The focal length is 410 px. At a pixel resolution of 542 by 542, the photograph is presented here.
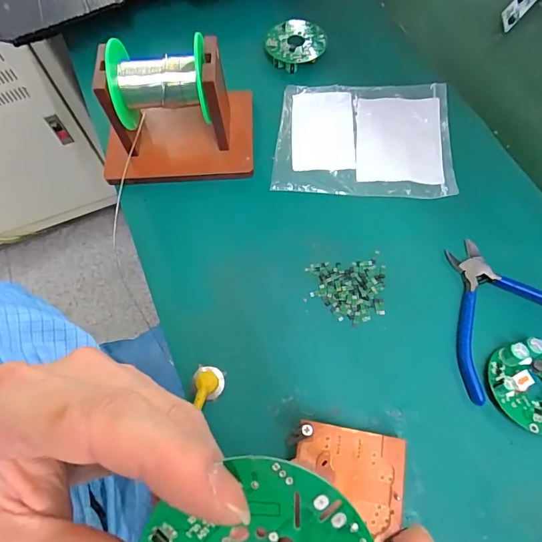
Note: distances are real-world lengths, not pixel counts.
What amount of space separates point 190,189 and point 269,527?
1.047 feet

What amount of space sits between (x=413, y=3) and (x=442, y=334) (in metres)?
0.384

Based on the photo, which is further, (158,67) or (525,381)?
(158,67)

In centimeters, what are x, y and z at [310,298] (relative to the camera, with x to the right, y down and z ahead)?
(3.2, 2.2, 33.5)

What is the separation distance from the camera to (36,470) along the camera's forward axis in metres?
0.129

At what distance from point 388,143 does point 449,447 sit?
26.6cm

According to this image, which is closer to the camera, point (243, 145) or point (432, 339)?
point (432, 339)

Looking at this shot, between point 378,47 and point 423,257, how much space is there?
0.245 m

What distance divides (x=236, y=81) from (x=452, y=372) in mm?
353

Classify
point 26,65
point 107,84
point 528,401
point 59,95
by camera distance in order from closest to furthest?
point 528,401 → point 107,84 → point 26,65 → point 59,95

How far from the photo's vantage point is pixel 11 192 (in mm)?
934

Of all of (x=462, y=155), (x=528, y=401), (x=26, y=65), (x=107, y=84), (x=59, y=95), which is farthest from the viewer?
(x=59, y=95)

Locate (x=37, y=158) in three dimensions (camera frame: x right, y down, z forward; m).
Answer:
(-0.518, -0.249, 0.908)

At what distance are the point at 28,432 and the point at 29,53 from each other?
82.4cm

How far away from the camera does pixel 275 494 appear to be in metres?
0.111

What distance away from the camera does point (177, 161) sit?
40.5 cm

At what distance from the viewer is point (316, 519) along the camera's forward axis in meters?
0.110

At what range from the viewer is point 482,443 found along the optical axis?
0.937 feet

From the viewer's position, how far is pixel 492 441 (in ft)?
0.936

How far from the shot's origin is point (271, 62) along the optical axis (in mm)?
434

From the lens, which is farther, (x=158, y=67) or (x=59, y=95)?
(x=59, y=95)

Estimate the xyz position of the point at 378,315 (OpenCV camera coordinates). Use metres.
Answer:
(0.086, 0.035, 0.326)

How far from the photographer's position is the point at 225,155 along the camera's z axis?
0.394m
